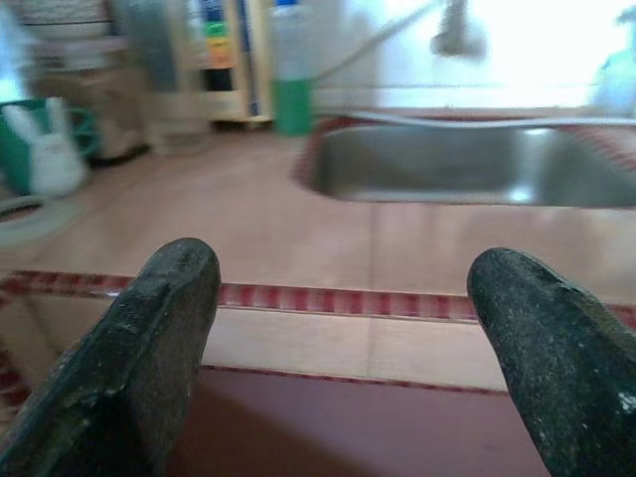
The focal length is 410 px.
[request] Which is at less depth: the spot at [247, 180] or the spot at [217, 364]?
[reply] the spot at [217, 364]
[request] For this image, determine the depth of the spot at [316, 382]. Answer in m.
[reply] 0.397m
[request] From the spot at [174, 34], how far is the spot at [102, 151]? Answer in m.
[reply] 0.171m
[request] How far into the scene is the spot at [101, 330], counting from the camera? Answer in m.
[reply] 0.064m
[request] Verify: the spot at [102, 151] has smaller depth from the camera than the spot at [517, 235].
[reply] no
